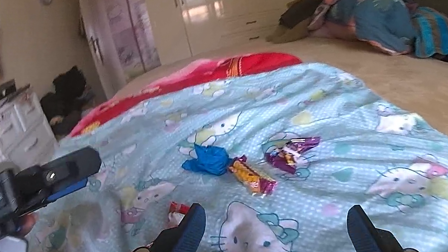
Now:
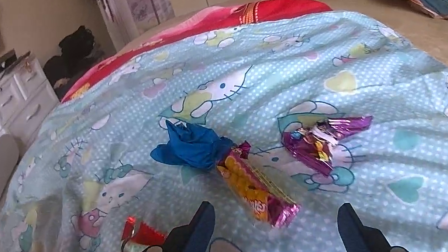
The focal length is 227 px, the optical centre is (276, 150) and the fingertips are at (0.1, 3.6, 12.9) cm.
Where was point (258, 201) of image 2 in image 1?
[254, 181]
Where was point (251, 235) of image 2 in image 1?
[251, 200]
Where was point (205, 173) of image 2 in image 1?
[219, 176]
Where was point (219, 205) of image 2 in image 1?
[231, 188]
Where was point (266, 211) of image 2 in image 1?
[259, 186]
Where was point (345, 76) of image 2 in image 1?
[305, 114]
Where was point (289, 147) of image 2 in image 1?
[270, 161]
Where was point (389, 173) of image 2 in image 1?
[331, 168]
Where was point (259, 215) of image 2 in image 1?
[255, 189]
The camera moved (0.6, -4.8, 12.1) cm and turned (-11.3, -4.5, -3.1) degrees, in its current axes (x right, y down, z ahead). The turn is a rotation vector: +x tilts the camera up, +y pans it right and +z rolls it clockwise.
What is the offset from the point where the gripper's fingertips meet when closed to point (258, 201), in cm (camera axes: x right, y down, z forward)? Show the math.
In image 1: (254, 181)
Lens distortion: small
With the camera's turn undone = (254, 181) rotated by (11.3, 4.5, 3.1) degrees = (272, 135)
Disparity in y = 135 - 201 = -66 px
Pixels from centre = 135 - 150 = -15 px
Depth = (focal length * move down - pixels from centre * move ahead) / disparity = (227 * (-4.8) - (-15) * 12.1) / (-66) = (-1089.6 - (-181.5)) / (-66) = -908.1 / (-66) = 13.8 cm
Right of the camera = (x - centre x) * depth / focal length = (258 - 276) * 13.8 / 227 = -1.1 cm
Down from the camera = (y - centre y) * depth / focal length = (201 - 150) * 13.8 / 227 = 3.1 cm
From the fingertips = (right, down, depth) - fingertips = (-1.1, 3.1, 13.8) - (0.1, 3.6, 12.9) = (-1.2, -0.5, 0.9) cm
Would closing now pinch that exact spot? maybe
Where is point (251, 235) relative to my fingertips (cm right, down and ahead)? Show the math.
In image 1: (251, 200)
Lens distortion: small
With the camera's turn undone = (251, 200) rotated by (11.3, 4.5, 3.1) degrees = (268, 153)
Disparity in y = 153 - 235 = -82 px
Pixels from centre = 153 - 150 = 3 px
Depth = (focal length * move down - pixels from centre * move ahead) / disparity = (227 * (-4.8) - 3 * 12.1) / (-82) = (-1089.6 - 36.3) / (-82) = -1125.9 / (-82) = 13.7 cm
Right of the camera ≈ -1.6 cm
Down from the camera ≈ 5.5 cm
From the fingertips = (right, down, depth) - fingertips = (-1.6, 5.5, 13.7) - (0.1, 3.6, 12.9) = (-1.7, 1.9, 0.8) cm
Would closing now pinch that exact spot? no
